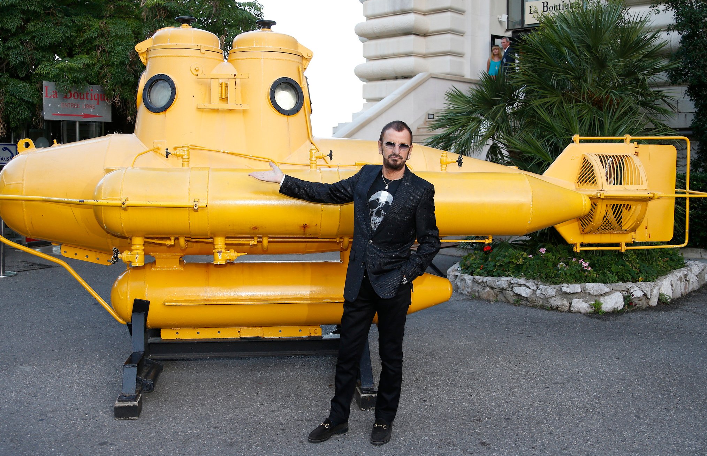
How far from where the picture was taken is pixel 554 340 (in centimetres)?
581

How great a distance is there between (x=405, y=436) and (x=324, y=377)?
116cm

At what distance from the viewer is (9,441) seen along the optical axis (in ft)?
12.5

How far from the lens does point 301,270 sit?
4.77 m

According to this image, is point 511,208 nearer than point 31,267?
Yes

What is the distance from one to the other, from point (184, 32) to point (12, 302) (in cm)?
403

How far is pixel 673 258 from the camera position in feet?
26.0

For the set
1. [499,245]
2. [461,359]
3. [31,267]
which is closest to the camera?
[461,359]

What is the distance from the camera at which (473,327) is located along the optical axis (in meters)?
6.25

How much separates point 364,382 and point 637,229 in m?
2.71

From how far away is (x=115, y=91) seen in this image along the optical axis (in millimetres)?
12011

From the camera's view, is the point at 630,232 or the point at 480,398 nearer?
the point at 480,398

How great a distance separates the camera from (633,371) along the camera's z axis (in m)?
4.98

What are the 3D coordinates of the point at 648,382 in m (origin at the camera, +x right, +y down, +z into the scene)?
(2.18, 1.14, 4.75)

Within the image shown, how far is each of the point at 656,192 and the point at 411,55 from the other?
8.90 meters

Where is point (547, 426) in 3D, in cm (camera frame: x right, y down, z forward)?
(121, 124, 401)

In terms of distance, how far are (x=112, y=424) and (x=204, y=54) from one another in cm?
284

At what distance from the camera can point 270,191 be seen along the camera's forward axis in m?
4.27

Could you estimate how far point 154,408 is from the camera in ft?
14.2

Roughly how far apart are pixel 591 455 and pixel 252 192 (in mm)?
2596

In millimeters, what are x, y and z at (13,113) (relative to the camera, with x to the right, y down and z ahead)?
(-6013, -2019, 11407)

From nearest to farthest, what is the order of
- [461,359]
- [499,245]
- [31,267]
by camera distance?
[461,359]
[499,245]
[31,267]

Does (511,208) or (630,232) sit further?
(630,232)
